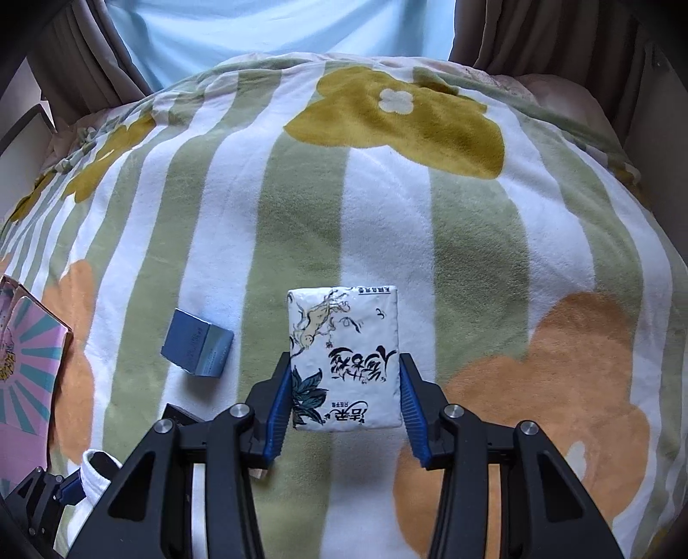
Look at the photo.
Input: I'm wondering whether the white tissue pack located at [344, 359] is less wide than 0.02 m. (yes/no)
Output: no
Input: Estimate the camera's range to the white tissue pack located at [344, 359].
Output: 103 mm
